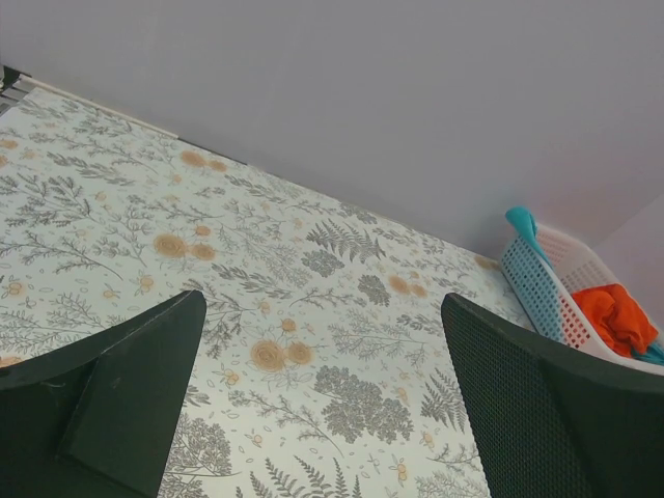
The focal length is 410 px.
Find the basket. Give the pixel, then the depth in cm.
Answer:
(540, 291), 75.3 cm

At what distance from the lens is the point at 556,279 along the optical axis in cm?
71.7

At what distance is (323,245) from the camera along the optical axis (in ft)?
2.113

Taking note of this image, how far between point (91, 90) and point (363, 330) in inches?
22.00

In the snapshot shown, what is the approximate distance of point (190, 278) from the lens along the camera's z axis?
0.477 meters

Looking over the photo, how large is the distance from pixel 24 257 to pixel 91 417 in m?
0.407

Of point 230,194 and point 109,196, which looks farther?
point 230,194

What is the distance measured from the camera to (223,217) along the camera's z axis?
57.9 centimetres

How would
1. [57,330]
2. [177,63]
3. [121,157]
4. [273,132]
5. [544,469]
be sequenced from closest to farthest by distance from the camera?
[544,469] < [57,330] < [121,157] < [177,63] < [273,132]

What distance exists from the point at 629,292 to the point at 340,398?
74.5 centimetres

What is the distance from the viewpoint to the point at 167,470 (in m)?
0.330

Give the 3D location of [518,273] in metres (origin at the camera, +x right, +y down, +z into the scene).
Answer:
(0.393, 0.041, 0.818)

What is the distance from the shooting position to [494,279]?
835 millimetres

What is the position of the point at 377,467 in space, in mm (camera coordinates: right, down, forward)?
(55, 222, 419)

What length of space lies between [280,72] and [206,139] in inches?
6.79

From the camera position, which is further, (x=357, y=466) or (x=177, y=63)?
(x=177, y=63)

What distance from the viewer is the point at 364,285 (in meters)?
0.622

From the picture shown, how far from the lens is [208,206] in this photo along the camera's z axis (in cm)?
57.9
